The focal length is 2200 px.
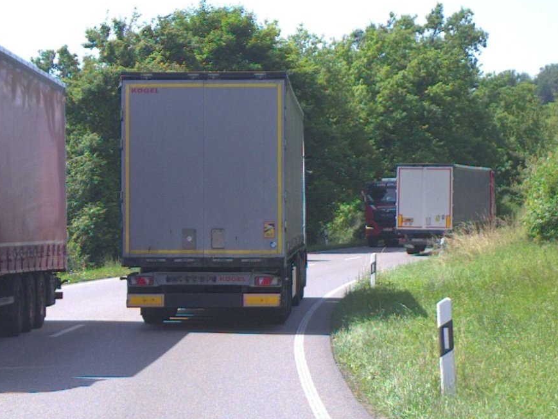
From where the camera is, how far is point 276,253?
3302 cm

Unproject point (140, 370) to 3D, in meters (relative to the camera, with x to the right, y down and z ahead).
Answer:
(-1.55, 1.79, 24.56)

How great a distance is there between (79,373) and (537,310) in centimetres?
1001

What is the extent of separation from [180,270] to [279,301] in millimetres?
1561

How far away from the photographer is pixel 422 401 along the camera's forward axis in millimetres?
18246

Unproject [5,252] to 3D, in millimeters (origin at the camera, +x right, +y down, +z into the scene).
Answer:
(-3560, 550, 28498)

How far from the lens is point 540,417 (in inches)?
666

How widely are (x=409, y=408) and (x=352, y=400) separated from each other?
1.87 meters

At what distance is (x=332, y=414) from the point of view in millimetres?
18918

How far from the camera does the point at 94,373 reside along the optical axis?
23.8m

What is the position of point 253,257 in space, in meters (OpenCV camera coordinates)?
(-0.38, 0.72, 33.05)

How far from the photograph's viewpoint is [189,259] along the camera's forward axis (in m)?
33.0

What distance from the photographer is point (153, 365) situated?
25.1m

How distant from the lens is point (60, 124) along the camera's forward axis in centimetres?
3415

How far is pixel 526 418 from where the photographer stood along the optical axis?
16.3 m
